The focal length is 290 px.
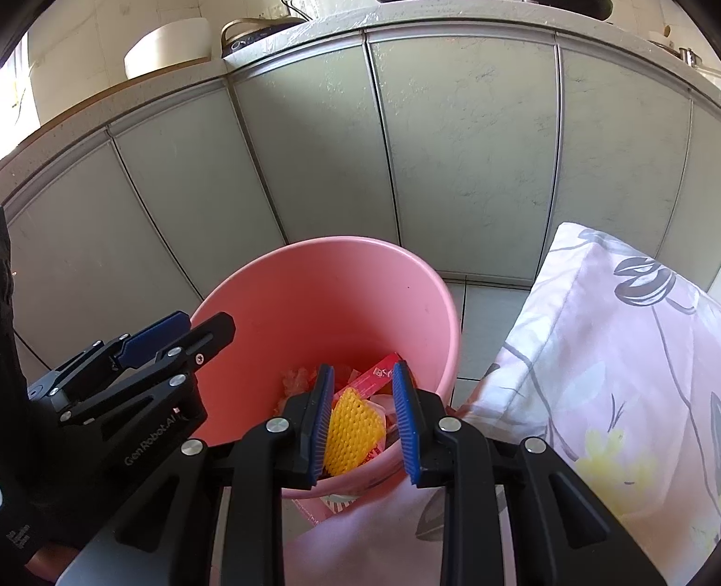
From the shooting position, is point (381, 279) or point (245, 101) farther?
point (245, 101)

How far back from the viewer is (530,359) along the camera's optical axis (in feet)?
0.48

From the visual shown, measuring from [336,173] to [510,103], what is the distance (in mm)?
455

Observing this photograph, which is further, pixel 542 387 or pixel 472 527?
pixel 542 387

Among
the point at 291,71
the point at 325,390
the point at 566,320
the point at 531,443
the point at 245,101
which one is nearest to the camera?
the point at 531,443

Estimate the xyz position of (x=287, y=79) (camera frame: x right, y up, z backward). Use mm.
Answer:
(-173, 504, -525)

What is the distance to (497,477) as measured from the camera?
6.1cm

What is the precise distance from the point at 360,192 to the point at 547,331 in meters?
0.63

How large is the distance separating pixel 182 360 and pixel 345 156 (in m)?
0.66

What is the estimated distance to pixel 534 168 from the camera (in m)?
0.51

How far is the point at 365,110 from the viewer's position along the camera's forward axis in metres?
0.55

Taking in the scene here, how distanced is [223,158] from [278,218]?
0.28 metres

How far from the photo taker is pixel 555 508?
4.1cm

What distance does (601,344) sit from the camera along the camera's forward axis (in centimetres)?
14.4

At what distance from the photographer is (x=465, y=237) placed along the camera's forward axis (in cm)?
70.7

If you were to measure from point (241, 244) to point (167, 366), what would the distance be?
2.283 feet

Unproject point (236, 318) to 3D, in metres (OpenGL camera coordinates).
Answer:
(-0.121, -0.024, -0.263)

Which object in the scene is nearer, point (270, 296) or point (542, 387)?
point (542, 387)

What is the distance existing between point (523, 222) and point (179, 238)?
31.56 inches

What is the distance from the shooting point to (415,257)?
0.22 metres

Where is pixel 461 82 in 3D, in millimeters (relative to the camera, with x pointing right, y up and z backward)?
(201, 423, -437)

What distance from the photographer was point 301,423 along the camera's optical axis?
0.266 feet

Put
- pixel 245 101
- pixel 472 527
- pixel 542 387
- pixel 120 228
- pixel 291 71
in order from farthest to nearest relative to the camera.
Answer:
pixel 245 101 → pixel 291 71 → pixel 120 228 → pixel 542 387 → pixel 472 527
